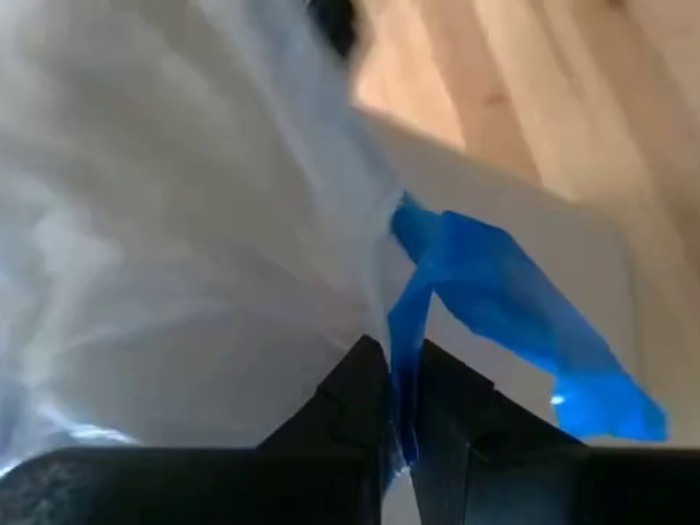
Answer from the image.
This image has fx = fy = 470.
**Question:** Given the surface at (673, 422) and the surface at (572, 458), return the one closer to the camera.
**Answer:** The surface at (572, 458)

**Question:** Estimate the distance from the camera to the surface at (463, 470). I need it in centimetres.
**Answer:** 6.2 centimetres

**Question:** Less than 90 centimetres between the lens and the surface at (481, 95)? Yes or no?
**Answer:** Yes

**Question:** closer to camera: the surface at (684, 420) or the surface at (414, 369)?
**Answer:** The surface at (414, 369)

**Question:** Tell me how far into the scene the surface at (642, 54) sits, measured from the camera. I need it in centimetres.
**Answer:** 26.5 centimetres

**Question:** how far the surface at (414, 369) from the surface at (673, 422)
I need it in centimetres.
**Answer:** 23.1 centimetres

